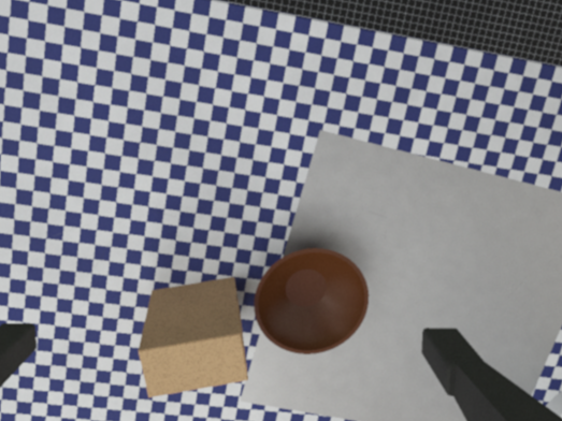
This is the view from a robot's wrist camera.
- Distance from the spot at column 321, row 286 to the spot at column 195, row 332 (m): 0.127
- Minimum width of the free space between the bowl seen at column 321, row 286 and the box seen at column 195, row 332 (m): 0.012
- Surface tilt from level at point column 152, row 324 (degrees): 90
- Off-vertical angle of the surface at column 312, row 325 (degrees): 48
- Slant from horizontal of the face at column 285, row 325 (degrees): 44
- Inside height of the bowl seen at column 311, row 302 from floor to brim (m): 0.025
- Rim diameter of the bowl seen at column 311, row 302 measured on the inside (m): 0.085
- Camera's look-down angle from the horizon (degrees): 70
